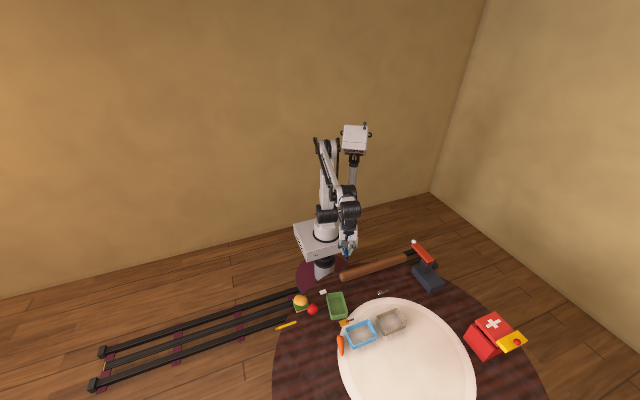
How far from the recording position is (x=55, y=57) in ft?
5.003

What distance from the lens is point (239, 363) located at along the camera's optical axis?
180.1cm

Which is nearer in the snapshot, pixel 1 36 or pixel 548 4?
pixel 1 36

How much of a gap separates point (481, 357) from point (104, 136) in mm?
2640

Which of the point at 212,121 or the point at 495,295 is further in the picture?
the point at 495,295

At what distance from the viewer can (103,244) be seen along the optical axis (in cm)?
227.0

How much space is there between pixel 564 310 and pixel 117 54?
380.6 cm

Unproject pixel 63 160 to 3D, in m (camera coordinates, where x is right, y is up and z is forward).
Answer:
(-1.829, 0.282, 1.821)

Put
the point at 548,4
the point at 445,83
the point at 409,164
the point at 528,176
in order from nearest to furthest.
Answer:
the point at 548,4 < the point at 528,176 < the point at 445,83 < the point at 409,164

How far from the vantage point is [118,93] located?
172.4 cm

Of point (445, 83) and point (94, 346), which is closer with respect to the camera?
point (94, 346)

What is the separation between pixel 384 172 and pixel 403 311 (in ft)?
6.342

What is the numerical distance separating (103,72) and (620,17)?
326.8cm

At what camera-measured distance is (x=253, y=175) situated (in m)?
2.423

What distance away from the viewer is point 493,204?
2658 millimetres

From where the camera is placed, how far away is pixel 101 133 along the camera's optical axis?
1.814 m

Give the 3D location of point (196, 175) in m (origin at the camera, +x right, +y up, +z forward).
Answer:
(-1.076, 0.214, 2.226)

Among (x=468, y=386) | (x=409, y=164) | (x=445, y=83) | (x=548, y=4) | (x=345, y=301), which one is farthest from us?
(x=409, y=164)

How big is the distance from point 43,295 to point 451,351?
3220 millimetres

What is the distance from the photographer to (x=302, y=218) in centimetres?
295.1

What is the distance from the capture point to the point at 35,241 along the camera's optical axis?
80.83 inches

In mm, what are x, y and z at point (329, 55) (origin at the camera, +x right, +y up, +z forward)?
(77, 1173, 2073)

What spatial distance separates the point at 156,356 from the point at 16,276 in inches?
58.82
